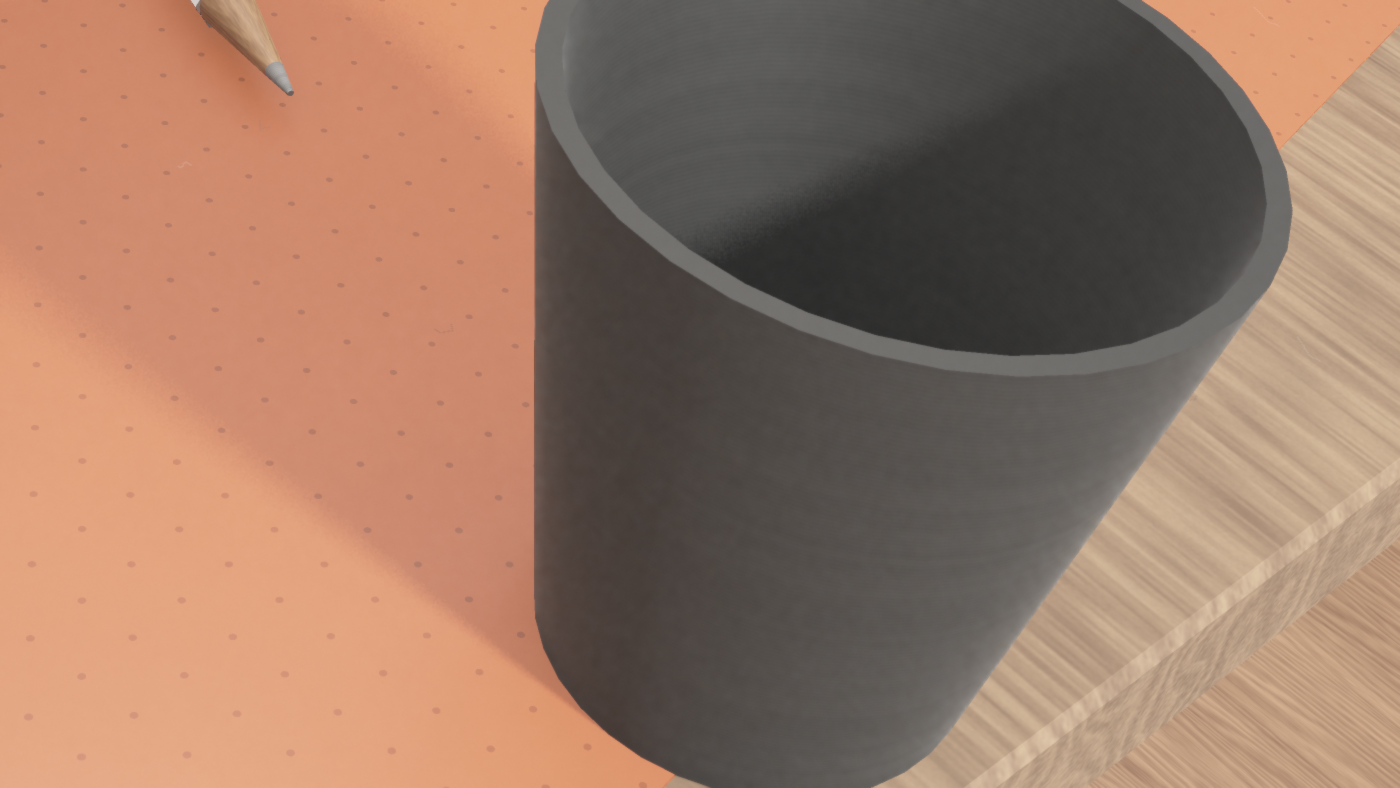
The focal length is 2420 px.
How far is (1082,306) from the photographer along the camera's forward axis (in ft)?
1.012

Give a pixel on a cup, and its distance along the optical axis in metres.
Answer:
(818, 463), 0.253 metres

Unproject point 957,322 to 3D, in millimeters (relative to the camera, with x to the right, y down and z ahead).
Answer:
(35, -10, 325)

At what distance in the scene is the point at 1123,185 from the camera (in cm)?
30.1

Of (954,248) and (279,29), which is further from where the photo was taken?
(279,29)

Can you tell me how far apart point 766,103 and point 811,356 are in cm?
7.9

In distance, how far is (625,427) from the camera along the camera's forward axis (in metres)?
0.266

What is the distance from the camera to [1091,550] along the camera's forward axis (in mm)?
352

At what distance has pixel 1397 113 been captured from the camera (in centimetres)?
45.6

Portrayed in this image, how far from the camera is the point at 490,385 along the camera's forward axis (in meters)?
0.351

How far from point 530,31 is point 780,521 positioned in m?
0.178

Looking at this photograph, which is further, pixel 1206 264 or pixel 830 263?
pixel 830 263

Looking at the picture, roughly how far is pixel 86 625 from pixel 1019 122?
0.441ft

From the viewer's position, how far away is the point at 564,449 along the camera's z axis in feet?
0.926

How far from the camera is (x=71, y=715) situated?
0.966ft

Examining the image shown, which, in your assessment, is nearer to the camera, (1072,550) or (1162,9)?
(1072,550)

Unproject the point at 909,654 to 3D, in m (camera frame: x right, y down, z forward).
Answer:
(0.024, 0.030, 0.282)

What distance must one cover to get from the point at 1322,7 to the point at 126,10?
232 mm
